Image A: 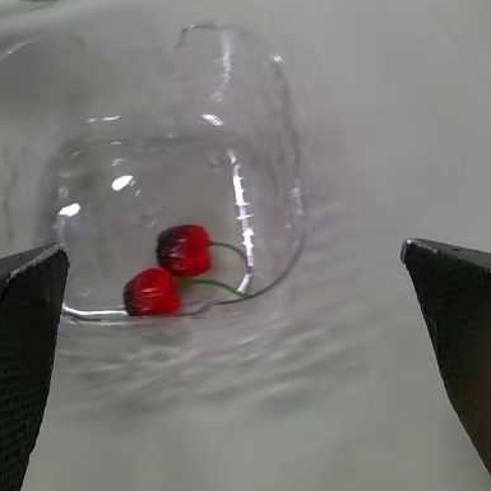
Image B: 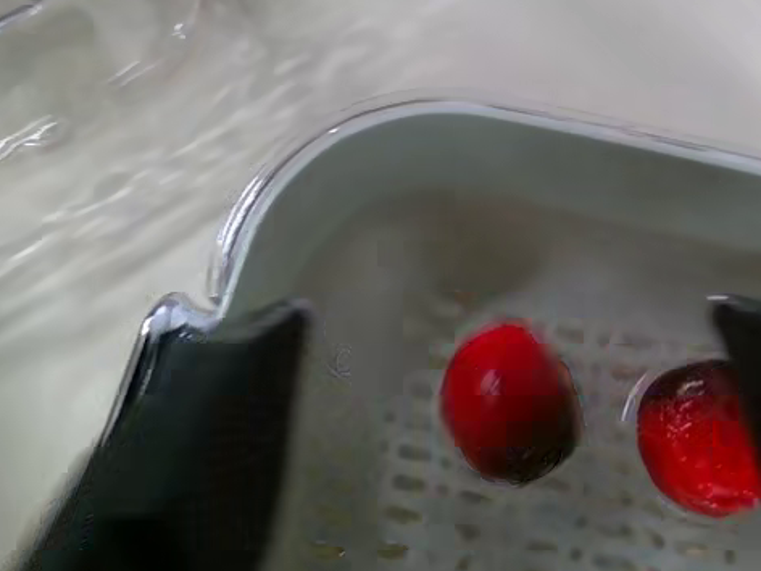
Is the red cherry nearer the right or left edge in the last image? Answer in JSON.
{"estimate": "right"}
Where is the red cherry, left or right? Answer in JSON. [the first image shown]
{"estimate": "left"}
